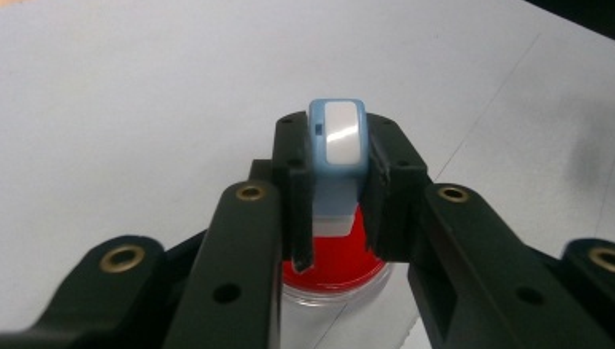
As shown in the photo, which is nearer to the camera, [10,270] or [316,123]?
[316,123]

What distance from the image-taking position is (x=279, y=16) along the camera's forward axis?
282mm

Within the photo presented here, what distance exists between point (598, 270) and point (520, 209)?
0.546 feet

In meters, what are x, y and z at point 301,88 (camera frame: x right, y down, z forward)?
(-0.004, -0.058, 0.235)

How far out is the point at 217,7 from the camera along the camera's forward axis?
0.275m

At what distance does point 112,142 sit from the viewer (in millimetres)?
184

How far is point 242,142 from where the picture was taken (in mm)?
199

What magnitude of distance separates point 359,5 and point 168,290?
0.316m

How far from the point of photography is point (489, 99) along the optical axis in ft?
0.868

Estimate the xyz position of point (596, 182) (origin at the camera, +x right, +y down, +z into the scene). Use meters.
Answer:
(0.194, 0.005, 0.229)

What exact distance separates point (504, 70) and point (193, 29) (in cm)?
25.5

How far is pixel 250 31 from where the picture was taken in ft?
0.865

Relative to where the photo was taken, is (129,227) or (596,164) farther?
(596,164)

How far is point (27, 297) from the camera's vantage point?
13.5 centimetres

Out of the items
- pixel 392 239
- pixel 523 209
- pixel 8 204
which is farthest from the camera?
pixel 523 209

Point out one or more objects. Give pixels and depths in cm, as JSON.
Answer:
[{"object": "small blue-and-white stamp", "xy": [335, 153], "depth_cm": 9.4}]

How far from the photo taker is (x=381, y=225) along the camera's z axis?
8.5 cm

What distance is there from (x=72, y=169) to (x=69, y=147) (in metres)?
0.015
